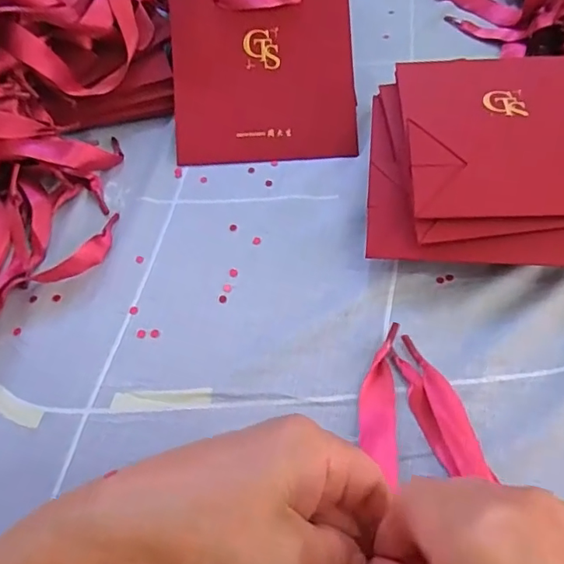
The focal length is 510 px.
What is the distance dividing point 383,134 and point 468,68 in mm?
85

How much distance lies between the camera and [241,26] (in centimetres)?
39.8

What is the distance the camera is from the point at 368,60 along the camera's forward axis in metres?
0.456

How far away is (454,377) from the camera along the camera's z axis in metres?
0.296

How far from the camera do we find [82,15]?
1.289 feet

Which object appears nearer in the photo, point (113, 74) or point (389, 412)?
point (389, 412)

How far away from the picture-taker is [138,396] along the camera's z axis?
0.309m

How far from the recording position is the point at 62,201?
38.2 cm

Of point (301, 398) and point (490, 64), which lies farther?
point (490, 64)

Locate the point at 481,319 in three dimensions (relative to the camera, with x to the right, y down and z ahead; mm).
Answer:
(124, 23, 315)

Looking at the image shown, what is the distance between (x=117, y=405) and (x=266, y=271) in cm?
12.1

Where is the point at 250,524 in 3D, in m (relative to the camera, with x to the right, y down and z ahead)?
(-0.010, 0.081, 0.176)

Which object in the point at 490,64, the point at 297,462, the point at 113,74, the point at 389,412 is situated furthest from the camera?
the point at 113,74

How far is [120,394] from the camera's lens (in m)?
0.308

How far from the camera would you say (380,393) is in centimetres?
29.2

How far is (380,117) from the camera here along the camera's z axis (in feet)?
1.191

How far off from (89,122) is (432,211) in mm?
274

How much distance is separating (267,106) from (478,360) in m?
0.246

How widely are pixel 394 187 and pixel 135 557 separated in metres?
0.247

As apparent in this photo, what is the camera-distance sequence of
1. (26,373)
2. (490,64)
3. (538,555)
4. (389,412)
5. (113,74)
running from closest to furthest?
(538,555)
(389,412)
(26,373)
(490,64)
(113,74)

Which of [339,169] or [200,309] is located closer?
[200,309]

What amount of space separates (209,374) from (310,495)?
0.125 metres

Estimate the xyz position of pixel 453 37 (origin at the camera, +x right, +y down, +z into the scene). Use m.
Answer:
(0.159, -0.226, 0.461)
